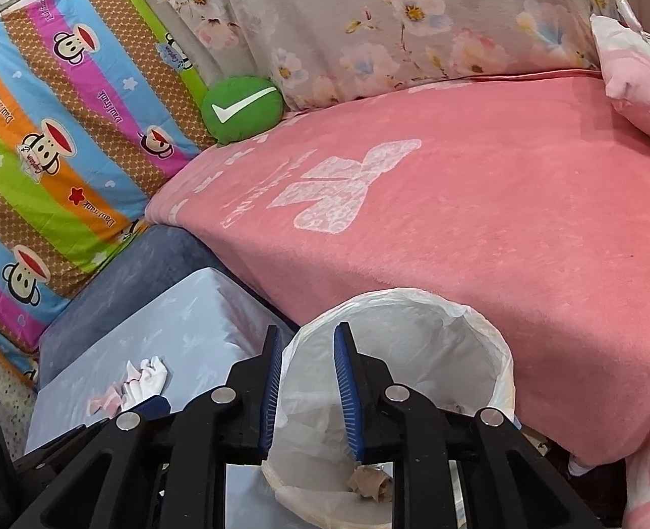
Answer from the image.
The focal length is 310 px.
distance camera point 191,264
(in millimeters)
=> 852 mm
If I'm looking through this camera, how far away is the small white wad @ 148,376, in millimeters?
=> 390 mm
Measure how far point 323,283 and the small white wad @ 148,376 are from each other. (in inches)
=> 12 in
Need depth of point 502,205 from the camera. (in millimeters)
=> 320 mm
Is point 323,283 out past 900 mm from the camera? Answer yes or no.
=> no
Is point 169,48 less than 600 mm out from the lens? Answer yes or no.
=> no
